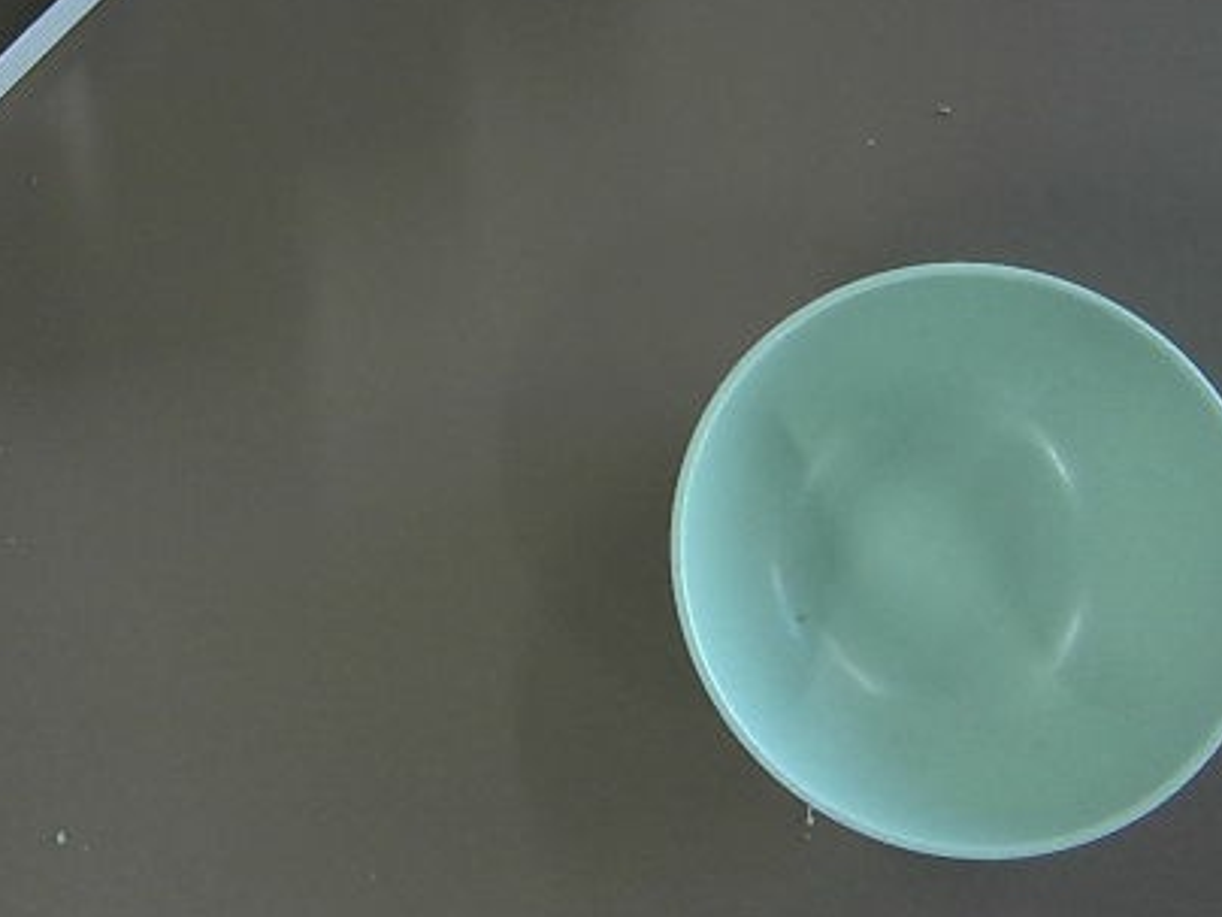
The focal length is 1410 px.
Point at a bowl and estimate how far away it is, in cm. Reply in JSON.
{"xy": [975, 516], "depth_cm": 37.2}
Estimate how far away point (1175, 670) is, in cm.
33.4
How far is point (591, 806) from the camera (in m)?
0.378
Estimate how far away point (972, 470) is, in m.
0.373
